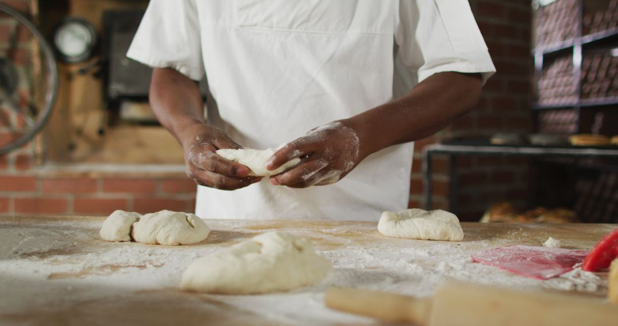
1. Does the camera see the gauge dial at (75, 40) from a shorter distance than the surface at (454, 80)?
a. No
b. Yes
a. No
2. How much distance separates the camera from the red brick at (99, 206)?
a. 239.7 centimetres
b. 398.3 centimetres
a. 239.7 centimetres
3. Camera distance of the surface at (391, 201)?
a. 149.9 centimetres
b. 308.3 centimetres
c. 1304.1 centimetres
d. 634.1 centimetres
a. 149.9 centimetres
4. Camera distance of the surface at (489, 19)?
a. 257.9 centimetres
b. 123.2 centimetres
a. 257.9 centimetres
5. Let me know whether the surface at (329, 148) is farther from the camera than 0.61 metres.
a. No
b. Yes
b. Yes
